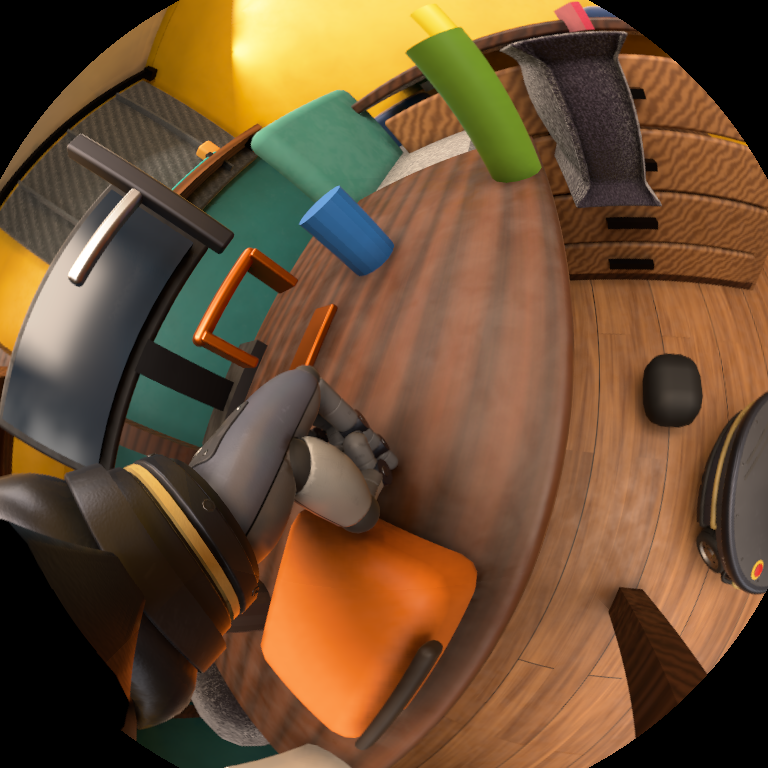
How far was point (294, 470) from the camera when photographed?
8.8 centimetres

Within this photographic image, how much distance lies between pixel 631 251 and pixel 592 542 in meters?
1.01

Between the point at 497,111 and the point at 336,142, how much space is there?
51.1 centimetres

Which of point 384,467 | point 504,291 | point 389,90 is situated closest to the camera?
point 384,467

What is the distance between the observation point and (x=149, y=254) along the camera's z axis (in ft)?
0.93

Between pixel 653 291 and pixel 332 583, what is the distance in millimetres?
1304

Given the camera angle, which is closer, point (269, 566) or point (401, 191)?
point (269, 566)

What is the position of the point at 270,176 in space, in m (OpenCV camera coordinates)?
(-0.826, -1.511, 1.361)

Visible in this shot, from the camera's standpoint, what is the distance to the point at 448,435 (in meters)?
0.17

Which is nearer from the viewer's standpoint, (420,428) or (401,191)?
(420,428)

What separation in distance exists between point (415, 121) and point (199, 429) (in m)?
1.72

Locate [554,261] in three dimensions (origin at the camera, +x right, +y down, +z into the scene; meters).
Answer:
(0.141, -0.101, 0.168)

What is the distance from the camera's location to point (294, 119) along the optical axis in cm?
36.5

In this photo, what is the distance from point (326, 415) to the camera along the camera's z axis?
0.15 meters

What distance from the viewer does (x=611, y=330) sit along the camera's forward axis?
707mm

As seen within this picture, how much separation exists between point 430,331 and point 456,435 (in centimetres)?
9.7

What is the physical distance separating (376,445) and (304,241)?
193.7 cm

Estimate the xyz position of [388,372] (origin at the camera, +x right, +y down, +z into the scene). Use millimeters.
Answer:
(4, -10, 235)

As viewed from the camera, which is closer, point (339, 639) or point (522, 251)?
point (339, 639)

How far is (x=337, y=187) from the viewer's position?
0.848ft

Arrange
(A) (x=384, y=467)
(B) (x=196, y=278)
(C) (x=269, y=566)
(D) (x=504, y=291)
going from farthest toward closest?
(B) (x=196, y=278), (C) (x=269, y=566), (D) (x=504, y=291), (A) (x=384, y=467)

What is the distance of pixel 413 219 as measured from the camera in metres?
0.33

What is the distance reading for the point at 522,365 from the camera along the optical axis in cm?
16.0
